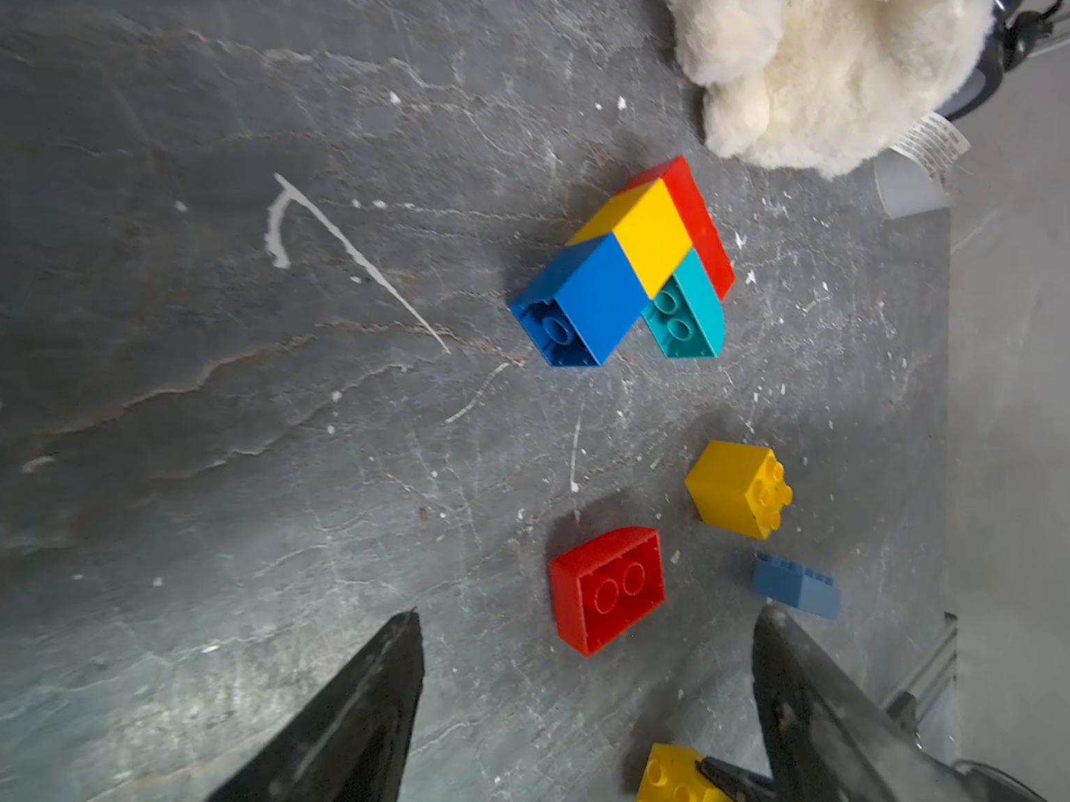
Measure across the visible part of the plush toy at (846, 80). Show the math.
Physical span: about 13.2 cm
Endpoints: (690, 80), (965, 80)
Span in the image = 965 - 690 = 275 px
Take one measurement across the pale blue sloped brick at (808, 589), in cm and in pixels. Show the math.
Physical span: about 6.3 cm
Endpoints: (753, 571), (839, 600)
Span in the image = sqrt((839 - 753)^2 + (600 - 571)^2) = 91 px
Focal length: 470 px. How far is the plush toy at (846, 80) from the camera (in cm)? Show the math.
Depth = focal length * physical span / span in the image = 470 * 13.2 / 275 = 22.6 cm
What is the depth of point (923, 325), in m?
0.544
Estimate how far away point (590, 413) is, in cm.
21.4
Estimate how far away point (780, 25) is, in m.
0.214
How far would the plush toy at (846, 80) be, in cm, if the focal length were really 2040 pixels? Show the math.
Depth = focal length * physical span / span in the image = 2040 * 13.2 / 275 = 97.9 cm
